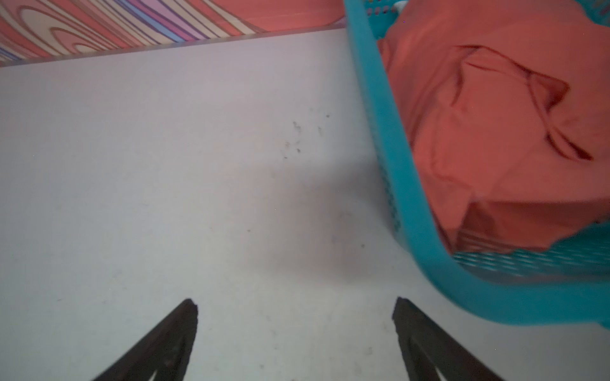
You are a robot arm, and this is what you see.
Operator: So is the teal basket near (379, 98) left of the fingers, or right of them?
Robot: right
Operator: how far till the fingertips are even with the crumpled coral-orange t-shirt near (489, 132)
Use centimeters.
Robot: 8.7 centimeters
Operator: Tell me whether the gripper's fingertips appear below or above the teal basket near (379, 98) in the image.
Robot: below
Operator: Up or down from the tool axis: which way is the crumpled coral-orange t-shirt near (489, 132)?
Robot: up
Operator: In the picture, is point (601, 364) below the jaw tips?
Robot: yep
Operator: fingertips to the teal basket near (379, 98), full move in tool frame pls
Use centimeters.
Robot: 5.1 centimeters to the right, 7.6 centimeters up and 7.0 centimeters forward
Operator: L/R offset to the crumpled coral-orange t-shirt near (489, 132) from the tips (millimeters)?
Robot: 138 millimeters to the right
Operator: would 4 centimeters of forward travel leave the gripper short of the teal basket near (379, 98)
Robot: yep
